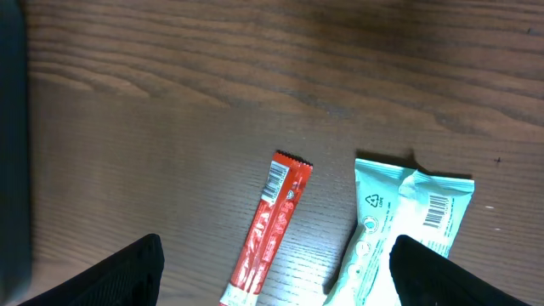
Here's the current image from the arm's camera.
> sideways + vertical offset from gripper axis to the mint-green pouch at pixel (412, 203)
9.8 cm to the right / 4.4 cm down
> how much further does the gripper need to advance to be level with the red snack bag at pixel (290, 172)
12.4 cm
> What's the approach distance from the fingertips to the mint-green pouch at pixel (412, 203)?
8.8 cm
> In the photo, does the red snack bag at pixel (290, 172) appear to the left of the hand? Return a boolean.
False
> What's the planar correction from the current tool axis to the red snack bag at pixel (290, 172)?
1.4 cm to the right / 4.1 cm down
